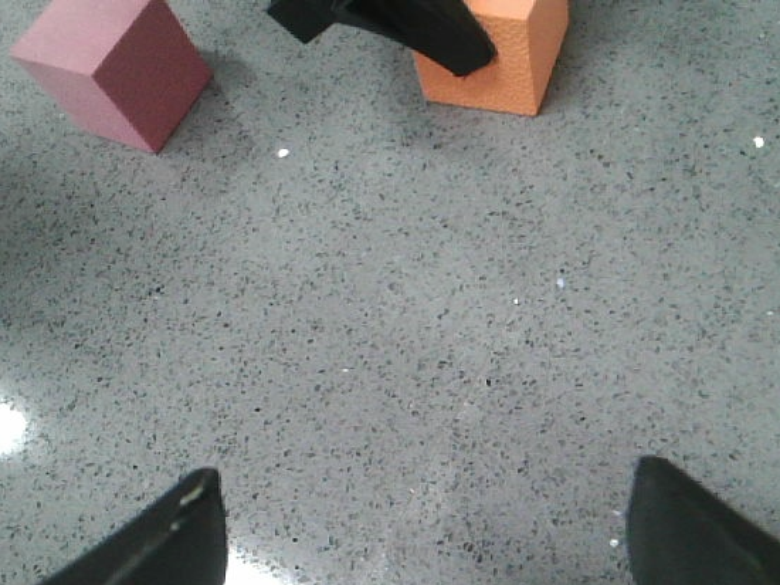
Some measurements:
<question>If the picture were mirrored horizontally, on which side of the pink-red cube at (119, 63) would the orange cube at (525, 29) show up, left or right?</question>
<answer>left</answer>
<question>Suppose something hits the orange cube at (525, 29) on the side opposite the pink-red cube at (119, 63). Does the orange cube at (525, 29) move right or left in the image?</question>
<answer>left</answer>
